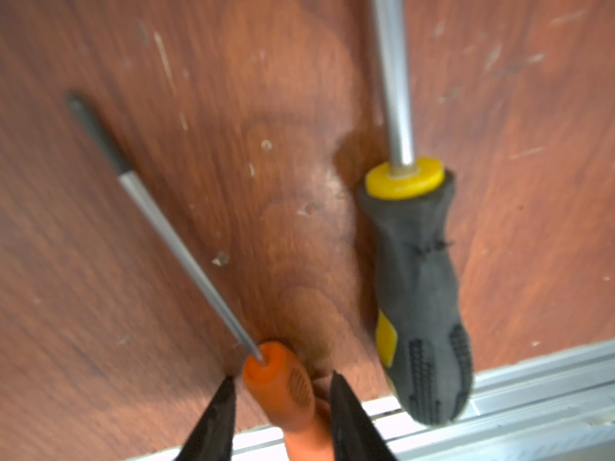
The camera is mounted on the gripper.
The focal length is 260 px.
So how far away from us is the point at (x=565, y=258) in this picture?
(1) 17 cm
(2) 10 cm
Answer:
2
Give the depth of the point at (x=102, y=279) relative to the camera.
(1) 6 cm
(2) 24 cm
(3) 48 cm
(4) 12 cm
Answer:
1
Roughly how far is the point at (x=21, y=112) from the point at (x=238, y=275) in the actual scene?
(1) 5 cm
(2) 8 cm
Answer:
1
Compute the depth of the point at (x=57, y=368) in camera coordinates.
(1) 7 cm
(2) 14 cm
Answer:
1
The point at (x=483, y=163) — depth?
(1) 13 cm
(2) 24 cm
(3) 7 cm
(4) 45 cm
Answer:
3
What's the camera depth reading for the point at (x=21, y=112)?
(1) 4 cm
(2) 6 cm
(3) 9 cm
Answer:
1
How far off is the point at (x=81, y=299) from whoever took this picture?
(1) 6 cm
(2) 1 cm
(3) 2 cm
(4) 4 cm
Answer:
1
